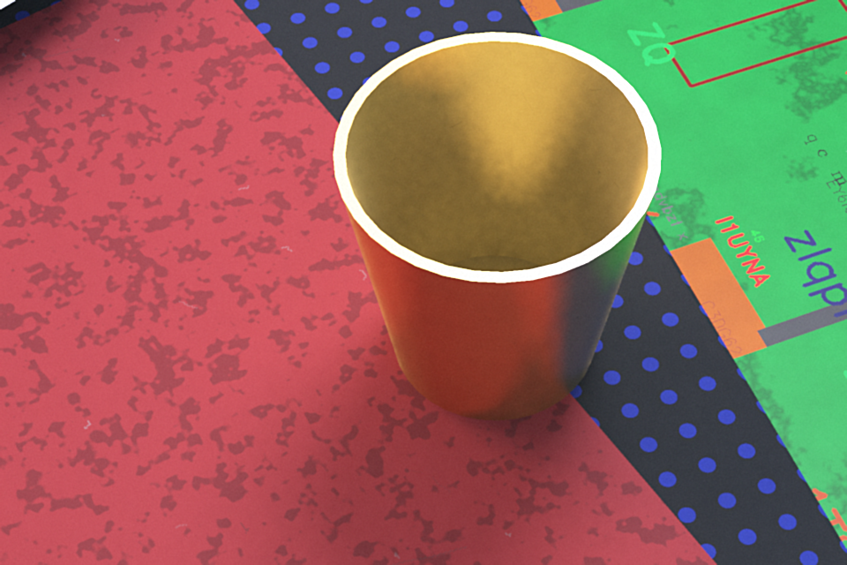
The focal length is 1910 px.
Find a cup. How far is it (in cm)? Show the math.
Position in the image: (496, 199)
Edge pixels: (412, 384), (542, 38)
Apparent size = sqrt((542 - 412)^2 + (384 - 38)^2) = 370 px
Actual size: about 10.8 cm
Distance = focal length * actual size / apparent size = 1910 * 10.8 / 370 = 55.8 cm
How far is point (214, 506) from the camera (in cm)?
54.7
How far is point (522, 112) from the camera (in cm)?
55.2
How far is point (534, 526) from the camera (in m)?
0.541
